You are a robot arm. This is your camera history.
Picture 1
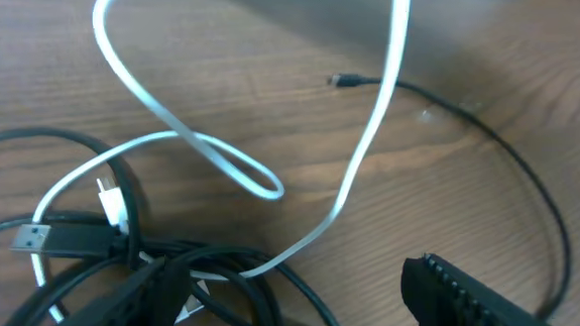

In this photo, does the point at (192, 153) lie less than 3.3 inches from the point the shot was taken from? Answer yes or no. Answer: No.
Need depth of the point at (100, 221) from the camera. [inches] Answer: 6.7 inches.
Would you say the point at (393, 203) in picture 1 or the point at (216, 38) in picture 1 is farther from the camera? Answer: The point at (216, 38) in picture 1.
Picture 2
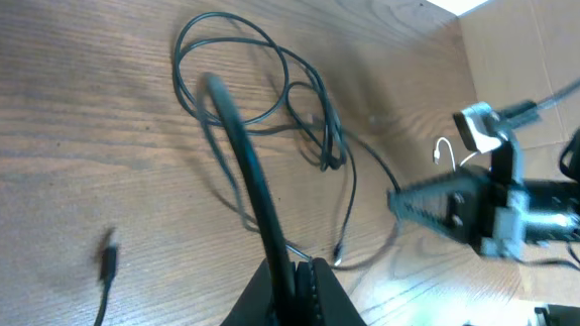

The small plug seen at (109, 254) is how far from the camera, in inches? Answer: 11.1 inches.
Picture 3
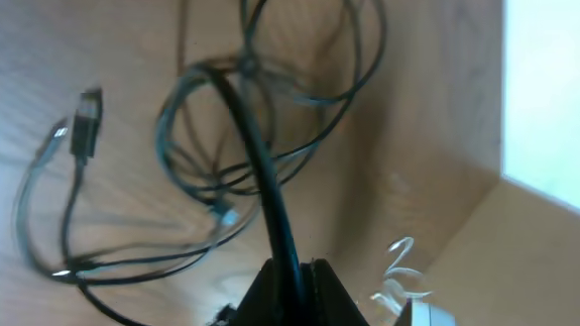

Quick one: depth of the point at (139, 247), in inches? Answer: 12.1 inches.
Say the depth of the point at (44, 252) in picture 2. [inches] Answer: 10.0 inches.
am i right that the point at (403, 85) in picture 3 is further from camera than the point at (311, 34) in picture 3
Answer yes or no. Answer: Yes.
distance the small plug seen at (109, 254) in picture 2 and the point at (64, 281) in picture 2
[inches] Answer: 1.4 inches.
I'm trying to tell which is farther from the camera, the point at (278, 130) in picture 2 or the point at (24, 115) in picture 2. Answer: The point at (278, 130) in picture 2.
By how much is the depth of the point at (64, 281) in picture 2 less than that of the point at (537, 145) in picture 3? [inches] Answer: 18.9 inches.
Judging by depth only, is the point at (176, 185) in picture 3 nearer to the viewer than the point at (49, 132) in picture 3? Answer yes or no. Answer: No.
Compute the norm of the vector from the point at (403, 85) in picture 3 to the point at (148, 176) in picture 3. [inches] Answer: 13.2 inches.
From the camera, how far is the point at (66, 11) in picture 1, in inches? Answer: 9.2 inches.
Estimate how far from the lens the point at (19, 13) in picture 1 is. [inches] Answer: 8.8 inches.
